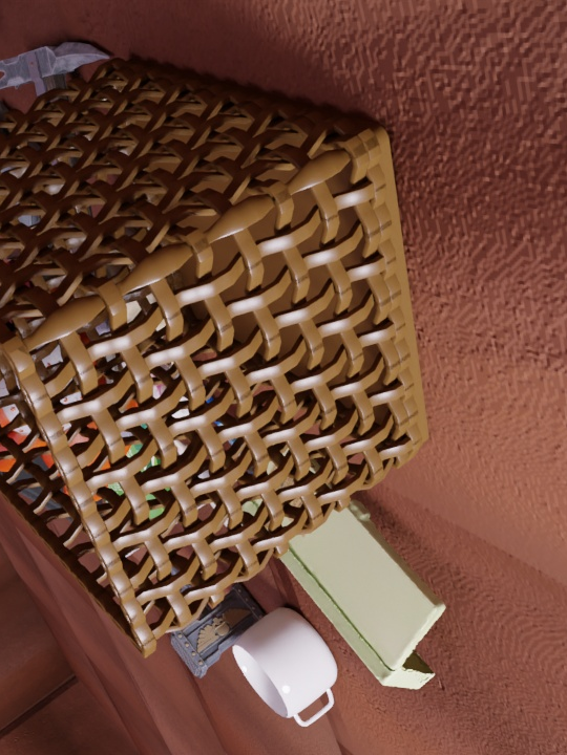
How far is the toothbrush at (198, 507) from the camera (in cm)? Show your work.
Edge pixels: (148, 504), (261, 502)
Real size parallel to the image plane ~ 8.9 cm
Size in pixels = sqrt((261 - 148)**2 + (504 - 502)**2) = 113 px
Focal length ~ 960 px
Depth = focal length * real size / size in pixels = 960 * 8.9 / 113 = 75.6 cm
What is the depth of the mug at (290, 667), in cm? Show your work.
Edge pixels: (255, 622), (326, 712)
Real size parallel to the image plane ~ 11.6 cm
Size in pixels = sqrt((326 - 255)**2 + (712 - 622)**2) = 115 px
Depth = focal length * real size / size in pixels = 960 * 11.6 / 115 = 96.8 cm
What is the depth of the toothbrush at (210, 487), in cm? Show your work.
Edge pixels: (221, 456), (221, 523)
Real size parallel to the image plane ~ 6.3 cm
Size in pixels = 523 - 456 = 67 px
Depth = focal length * real size / size in pixels = 960 * 6.3 / 67 = 90.3 cm
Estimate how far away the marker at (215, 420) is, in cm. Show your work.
Edge pixels: (232, 387), (184, 437)
Real size parallel to the image plane ~ 6.1 cm
Size in pixels = sqrt((232 - 184)**2 + (437 - 387)**2) = 69 px
Depth = focal length * real size / size in pixels = 960 * 6.1 / 69 = 84.9 cm
